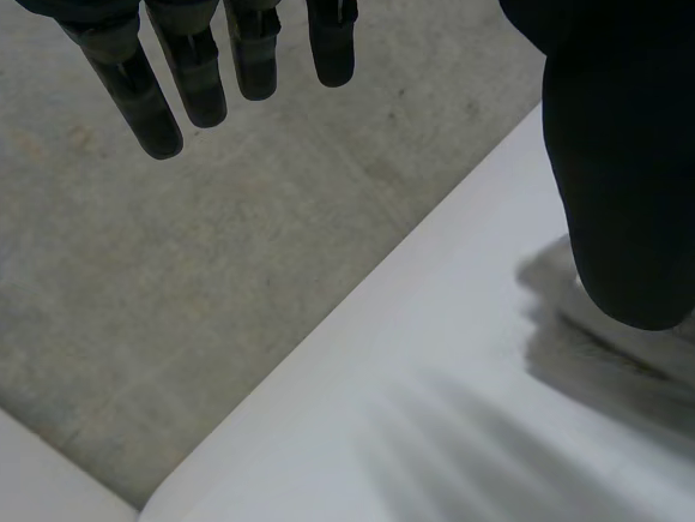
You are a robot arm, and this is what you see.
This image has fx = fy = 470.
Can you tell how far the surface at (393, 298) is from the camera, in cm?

57.5 cm

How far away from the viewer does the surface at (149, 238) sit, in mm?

642 mm

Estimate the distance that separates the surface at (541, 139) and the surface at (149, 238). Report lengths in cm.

55.0 cm

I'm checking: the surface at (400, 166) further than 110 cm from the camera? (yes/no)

no

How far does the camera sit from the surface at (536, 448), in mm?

266 mm

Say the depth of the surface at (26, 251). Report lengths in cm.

60.3 cm

